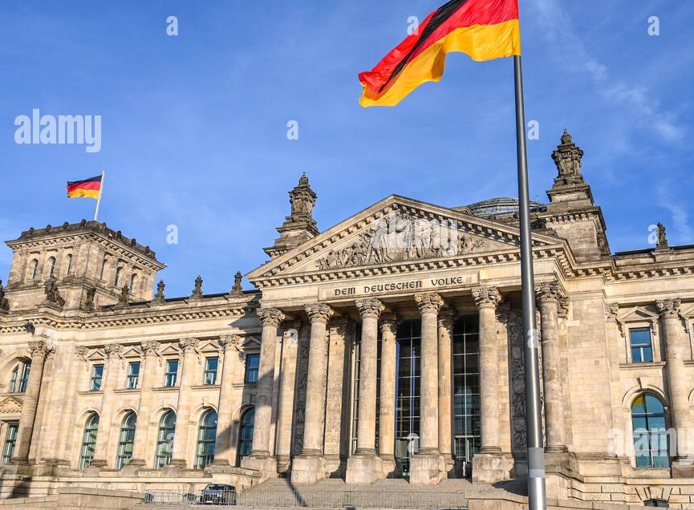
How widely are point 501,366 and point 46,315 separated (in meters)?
35.8

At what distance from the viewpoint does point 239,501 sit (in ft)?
124

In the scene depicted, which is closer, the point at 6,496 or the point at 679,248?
the point at 679,248

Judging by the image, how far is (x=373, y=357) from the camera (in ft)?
133

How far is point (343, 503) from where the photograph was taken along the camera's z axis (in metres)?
35.3

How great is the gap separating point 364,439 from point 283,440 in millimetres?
5578

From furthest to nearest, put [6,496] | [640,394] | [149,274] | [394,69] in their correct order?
[149,274] → [6,496] → [640,394] → [394,69]

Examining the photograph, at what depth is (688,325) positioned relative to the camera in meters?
39.1

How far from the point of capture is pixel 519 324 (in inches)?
1592

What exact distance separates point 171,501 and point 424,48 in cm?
2942

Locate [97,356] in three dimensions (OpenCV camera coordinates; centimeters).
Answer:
(-1889, 776, 5765)

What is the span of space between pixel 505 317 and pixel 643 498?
11.8 metres

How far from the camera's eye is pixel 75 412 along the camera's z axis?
5660 centimetres

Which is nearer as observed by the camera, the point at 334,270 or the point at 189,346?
the point at 334,270

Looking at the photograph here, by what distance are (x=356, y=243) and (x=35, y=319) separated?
1125 inches

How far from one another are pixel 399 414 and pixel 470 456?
4840 millimetres

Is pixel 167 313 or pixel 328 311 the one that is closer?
pixel 328 311

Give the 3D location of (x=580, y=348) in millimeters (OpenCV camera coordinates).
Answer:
(12820, 5133, 39218)

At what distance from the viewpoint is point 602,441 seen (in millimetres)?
36869

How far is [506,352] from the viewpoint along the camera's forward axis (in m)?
40.0

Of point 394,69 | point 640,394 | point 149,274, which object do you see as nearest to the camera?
point 394,69

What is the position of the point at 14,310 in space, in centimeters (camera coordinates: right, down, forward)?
(-2612, 445, 6053)

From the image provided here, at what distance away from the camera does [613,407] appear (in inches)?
1518
